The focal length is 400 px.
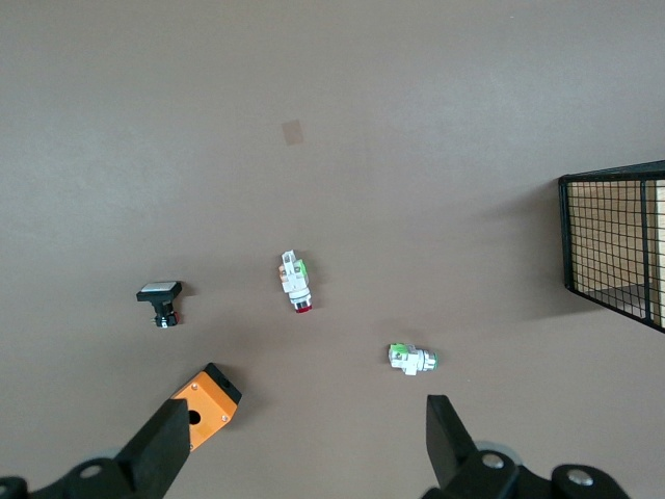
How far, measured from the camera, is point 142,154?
0.534 m

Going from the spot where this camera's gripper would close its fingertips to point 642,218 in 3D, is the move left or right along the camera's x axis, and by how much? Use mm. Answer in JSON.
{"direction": "right", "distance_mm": 314}

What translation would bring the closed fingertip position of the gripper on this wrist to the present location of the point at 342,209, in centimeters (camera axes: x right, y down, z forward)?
(1.9, -12.2, 37.8)

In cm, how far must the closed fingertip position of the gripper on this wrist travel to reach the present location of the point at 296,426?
47.8

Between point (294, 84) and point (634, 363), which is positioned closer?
point (294, 84)

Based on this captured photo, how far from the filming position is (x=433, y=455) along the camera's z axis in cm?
14.0

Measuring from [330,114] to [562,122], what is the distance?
30.1cm

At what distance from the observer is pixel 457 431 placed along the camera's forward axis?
12.1 centimetres

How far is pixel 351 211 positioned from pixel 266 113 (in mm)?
169

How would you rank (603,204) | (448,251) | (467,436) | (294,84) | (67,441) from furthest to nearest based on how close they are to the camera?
1. (67,441)
2. (448,251)
3. (294,84)
4. (603,204)
5. (467,436)

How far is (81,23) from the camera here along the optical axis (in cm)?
50.7

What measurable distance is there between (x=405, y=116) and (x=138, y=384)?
536 millimetres

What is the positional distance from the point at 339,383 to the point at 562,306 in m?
0.334

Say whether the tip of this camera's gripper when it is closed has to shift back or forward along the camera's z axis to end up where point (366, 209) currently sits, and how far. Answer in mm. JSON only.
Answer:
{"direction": "forward", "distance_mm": 377}

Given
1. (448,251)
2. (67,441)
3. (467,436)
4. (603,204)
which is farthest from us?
(67,441)

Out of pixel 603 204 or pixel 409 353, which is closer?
pixel 603 204

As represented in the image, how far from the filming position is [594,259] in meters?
0.492

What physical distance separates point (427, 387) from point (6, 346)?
0.617 meters

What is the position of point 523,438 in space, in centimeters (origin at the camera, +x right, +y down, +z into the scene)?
(27.9, 27.4, 59.5)

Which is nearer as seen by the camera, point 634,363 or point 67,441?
point 634,363

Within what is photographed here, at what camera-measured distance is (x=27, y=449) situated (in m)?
0.611

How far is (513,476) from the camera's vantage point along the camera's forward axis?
0.099m

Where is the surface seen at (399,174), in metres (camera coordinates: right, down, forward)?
(0.084, -0.106, 0.533)

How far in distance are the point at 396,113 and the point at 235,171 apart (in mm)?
224

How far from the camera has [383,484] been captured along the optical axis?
61.2 centimetres

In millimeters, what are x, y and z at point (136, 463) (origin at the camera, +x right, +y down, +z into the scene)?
(-57, 60, 114)

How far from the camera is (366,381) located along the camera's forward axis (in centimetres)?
58.4
